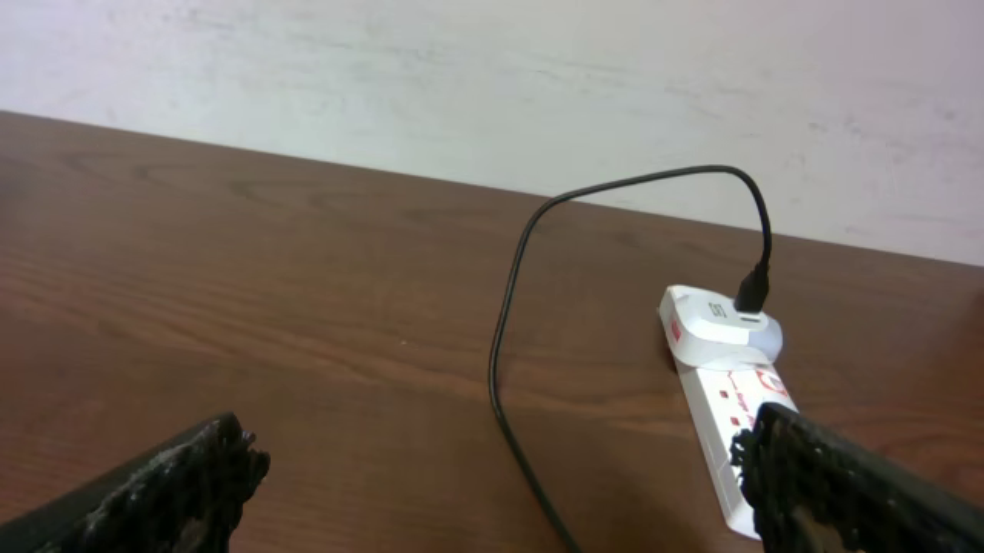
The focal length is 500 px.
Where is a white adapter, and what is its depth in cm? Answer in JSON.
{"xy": [726, 343], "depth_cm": 32.9}
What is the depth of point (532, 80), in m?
0.550
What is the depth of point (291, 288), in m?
0.394
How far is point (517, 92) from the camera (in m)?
0.559
